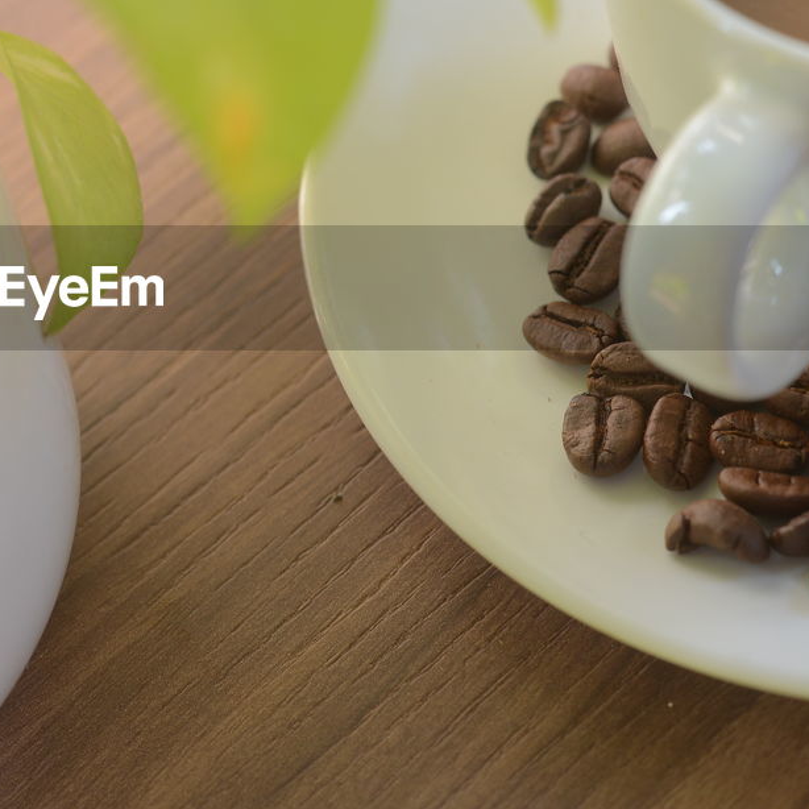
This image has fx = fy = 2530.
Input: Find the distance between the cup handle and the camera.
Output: 223mm.
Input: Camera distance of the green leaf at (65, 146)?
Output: 239mm.
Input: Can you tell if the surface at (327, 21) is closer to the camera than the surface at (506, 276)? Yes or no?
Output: Yes.
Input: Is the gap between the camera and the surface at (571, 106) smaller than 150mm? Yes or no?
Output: No.
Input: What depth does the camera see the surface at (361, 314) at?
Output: 267mm.
